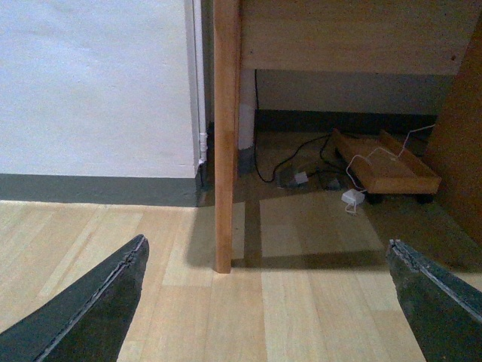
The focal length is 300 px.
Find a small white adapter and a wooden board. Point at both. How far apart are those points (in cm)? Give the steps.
Small white adapter: at (354, 197), depth ≈ 103.0 cm
Wooden board: at (388, 173), depth ≈ 105.7 cm
Offset in the image plane ≈ 15.8 cm
Depth offset = 105.7 − 103.0 = 2.7 cm
Straight-line distance = √(offset in the image plane² + depth offset²) = √(15.8² + 2.7²) = 16.0 cm
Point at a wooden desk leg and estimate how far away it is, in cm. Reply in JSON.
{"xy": [227, 23], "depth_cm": 48.3}
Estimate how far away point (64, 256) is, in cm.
80.5
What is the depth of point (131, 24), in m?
0.717
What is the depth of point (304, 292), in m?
0.711
